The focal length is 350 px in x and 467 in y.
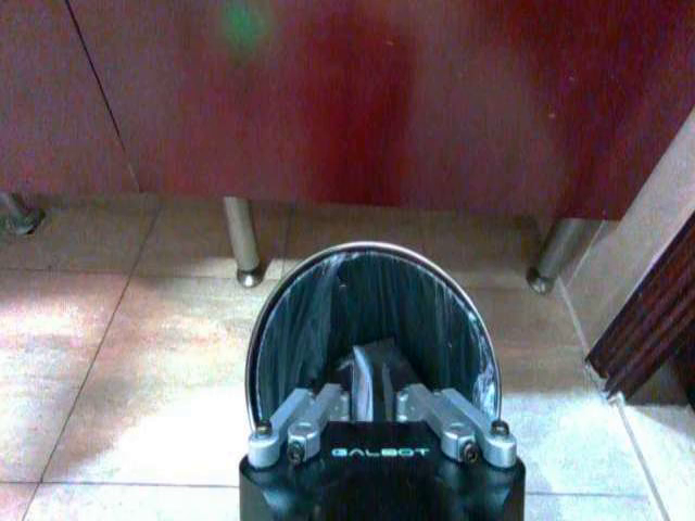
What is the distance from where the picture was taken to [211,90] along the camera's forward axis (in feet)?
1.458

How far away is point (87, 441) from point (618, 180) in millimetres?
847

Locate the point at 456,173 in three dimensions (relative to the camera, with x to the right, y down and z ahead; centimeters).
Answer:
(15.3, -10.4, 51.3)

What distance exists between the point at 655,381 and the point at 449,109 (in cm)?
47.4

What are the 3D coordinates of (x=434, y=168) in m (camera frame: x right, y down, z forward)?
(0.120, -0.107, 0.508)

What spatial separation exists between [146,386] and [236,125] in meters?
0.360

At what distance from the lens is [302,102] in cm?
45.4

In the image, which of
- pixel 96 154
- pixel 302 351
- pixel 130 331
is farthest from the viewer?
pixel 130 331

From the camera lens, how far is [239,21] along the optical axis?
398 millimetres

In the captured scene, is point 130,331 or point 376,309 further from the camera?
point 130,331

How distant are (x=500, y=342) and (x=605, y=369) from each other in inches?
6.54

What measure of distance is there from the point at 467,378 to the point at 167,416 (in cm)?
46.4

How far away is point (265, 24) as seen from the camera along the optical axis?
1.313ft

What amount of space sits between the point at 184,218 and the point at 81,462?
0.402m

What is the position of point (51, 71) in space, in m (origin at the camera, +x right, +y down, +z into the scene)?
(-0.368, -0.182, 0.431)

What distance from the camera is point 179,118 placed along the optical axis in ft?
1.530

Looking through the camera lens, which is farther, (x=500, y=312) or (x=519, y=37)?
(x=500, y=312)

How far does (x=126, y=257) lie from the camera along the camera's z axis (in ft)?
2.365

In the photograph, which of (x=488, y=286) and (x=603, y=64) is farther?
(x=488, y=286)

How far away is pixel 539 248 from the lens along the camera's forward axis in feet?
2.567

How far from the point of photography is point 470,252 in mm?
767

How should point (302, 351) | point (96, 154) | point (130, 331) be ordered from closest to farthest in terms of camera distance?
1. point (302, 351)
2. point (96, 154)
3. point (130, 331)

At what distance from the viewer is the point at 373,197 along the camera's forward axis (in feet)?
1.765
